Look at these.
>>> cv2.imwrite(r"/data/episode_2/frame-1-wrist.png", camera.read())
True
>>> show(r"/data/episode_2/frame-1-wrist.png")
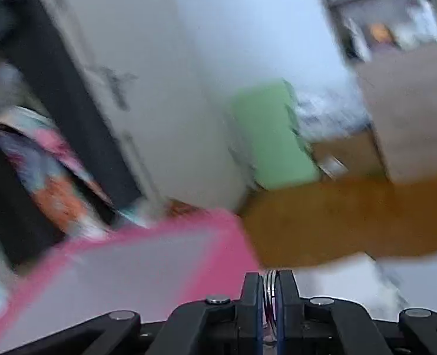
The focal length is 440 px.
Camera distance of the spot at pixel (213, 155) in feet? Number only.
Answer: 7.7
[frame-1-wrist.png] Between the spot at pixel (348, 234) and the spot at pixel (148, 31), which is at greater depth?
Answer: spot at pixel (148, 31)
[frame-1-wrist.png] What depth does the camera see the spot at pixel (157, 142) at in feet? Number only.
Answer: 6.5
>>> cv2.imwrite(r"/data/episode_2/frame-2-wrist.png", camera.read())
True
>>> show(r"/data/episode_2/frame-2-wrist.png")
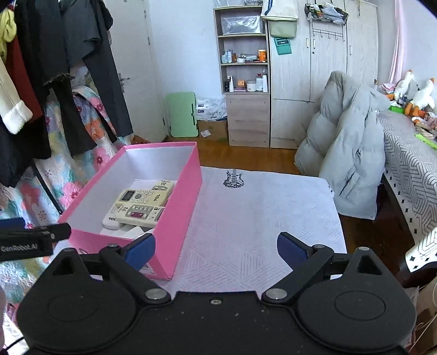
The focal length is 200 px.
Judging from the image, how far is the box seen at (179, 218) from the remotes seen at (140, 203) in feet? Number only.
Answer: 0.4
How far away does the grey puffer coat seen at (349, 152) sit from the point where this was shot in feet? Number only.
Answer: 2.2
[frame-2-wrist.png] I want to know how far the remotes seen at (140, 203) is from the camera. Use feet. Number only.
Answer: 1.4
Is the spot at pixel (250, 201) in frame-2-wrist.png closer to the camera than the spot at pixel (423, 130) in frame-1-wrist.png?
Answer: yes
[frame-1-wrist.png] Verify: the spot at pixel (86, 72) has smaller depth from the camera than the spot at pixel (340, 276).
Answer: no
